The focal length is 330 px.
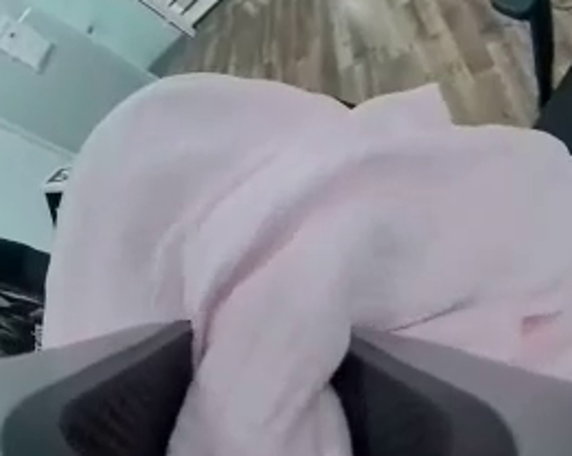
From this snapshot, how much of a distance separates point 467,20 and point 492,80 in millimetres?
342

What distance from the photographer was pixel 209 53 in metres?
2.69

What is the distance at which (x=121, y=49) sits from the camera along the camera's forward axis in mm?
2578

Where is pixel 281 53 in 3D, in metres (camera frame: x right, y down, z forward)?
(-0.017, -1.124, 1.942)

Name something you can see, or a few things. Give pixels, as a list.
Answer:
- pink cloth (246,332)

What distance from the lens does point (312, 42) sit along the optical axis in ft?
5.80

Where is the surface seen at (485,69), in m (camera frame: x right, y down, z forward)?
(0.776, -0.571, 1.066)

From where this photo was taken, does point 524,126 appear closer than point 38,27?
Yes

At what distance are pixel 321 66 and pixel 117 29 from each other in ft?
7.35

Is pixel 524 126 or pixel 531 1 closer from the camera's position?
pixel 531 1

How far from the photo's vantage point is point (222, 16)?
2.78 metres

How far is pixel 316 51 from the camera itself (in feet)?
5.65

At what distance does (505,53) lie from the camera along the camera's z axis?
1.02m

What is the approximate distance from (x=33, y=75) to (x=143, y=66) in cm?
118.4

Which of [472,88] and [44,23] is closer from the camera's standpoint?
[472,88]

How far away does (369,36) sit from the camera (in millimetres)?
1486

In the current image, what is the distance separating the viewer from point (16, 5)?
169.7 cm

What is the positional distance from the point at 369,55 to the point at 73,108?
2.11 meters
